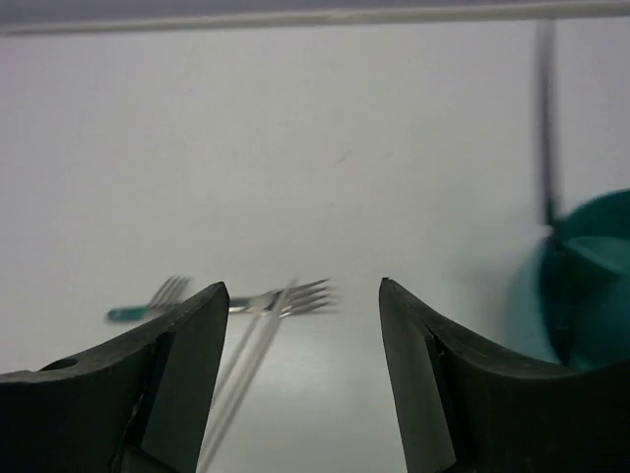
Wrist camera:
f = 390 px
the spot at pixel (x=188, y=245) distance from the spot at pixel (x=230, y=85) (cm):
20
the spot at pixel (x=532, y=362) distance from the spot at pixel (x=150, y=275) (cm):
36
the spot at pixel (x=570, y=377) distance from the spot at pixel (x=186, y=116) (cm):
47
deeper object, the spot at pixel (x=532, y=362) vs the spot at pixel (x=188, y=245):
spot at pixel (x=188, y=245)
the spot at pixel (x=150, y=275)/the spot at pixel (x=230, y=85) closer to camera:
spot at pixel (x=150, y=275)
closer one (the spot at pixel (x=570, y=377), the spot at pixel (x=209, y=296)):
spot at pixel (x=570, y=377)
the spot at pixel (x=186, y=116) range from camera (cm):
45
